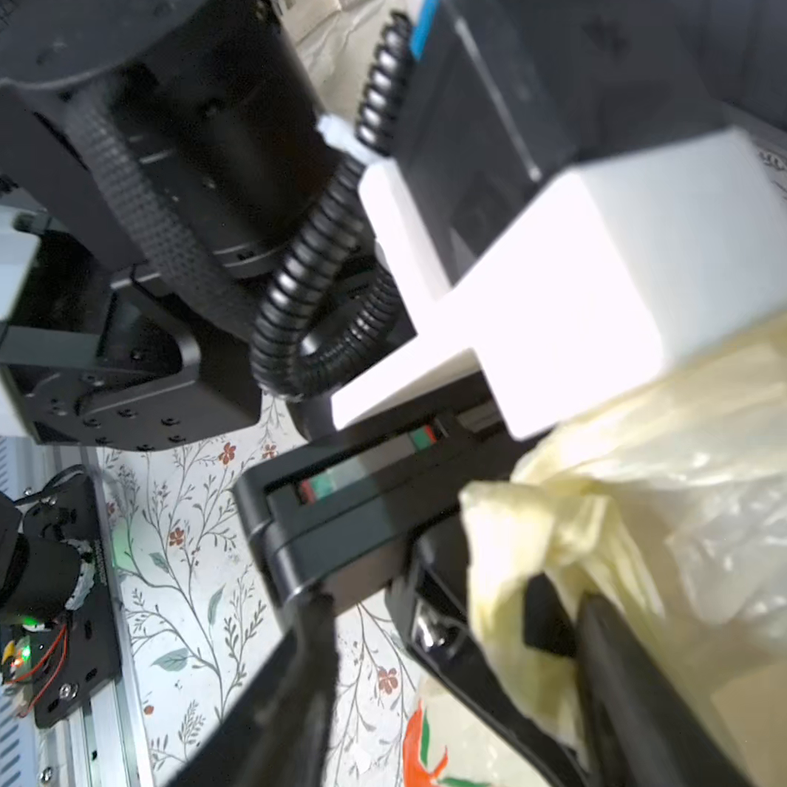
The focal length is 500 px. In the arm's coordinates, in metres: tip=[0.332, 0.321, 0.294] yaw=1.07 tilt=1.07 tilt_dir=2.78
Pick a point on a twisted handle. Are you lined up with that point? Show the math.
Twisted handle: at (550, 545)
Where the gripper would land if it went straight down: (457, 625)
Offset right in the image: about 0.021 m
Offset up in the image: about 0.008 m
Image right, in the arm's axes = (cos(yaw), sin(yaw)) = (cos(1.07), sin(1.07)) = (0.480, 0.877)
Image up, in the arm's axes = (-sin(yaw), cos(yaw)) = (-0.877, 0.480)
Move = offset right * image right + offset up * image up = 0.021 * (0.480, 0.877) + 0.008 * (-0.877, 0.480) = (0.003, 0.022) m
Goal = tip + move = (0.332, 0.321) + (0.003, 0.022) = (0.335, 0.343) m
Distance to move = sqrt(0.003^2 + 0.022^2) = 0.022 m
Lined up (within 0.02 m)? 0.022 >= 0.02, so no
